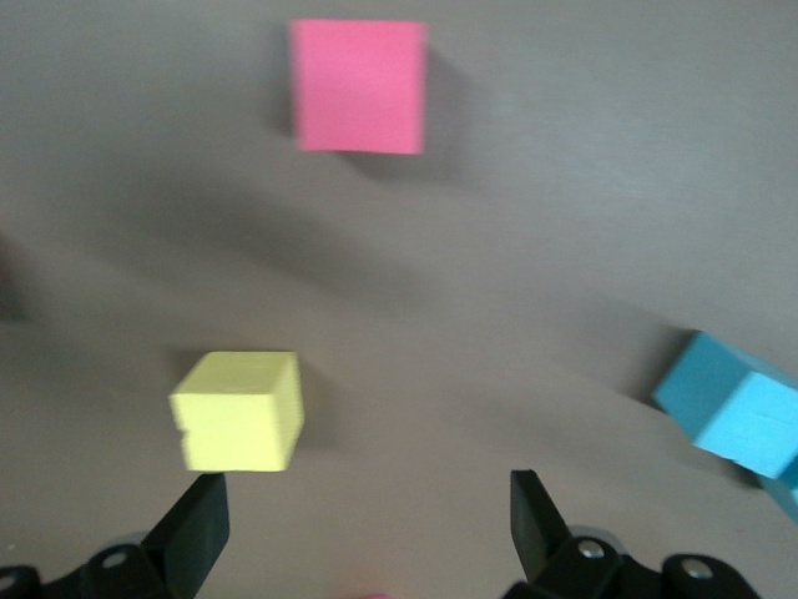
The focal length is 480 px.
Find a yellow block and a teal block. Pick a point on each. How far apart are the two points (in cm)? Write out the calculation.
Yellow block: pixel (240, 408), depth: about 29.5 cm
Teal block: pixel (736, 406), depth: about 29.3 cm
Gap across the image: about 30.4 cm
Depth gap = 29.5 - 29.3 = 0.2 cm
Straight-line distance = sqrt(gap across the image^2 + depth gap^2) = sqrt(30.4^2 + 0.2^2) = 30.4 cm
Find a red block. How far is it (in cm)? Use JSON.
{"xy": [358, 85], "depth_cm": 23.2}
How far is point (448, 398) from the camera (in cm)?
35.7
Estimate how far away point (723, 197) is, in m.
0.301
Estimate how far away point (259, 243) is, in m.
0.319
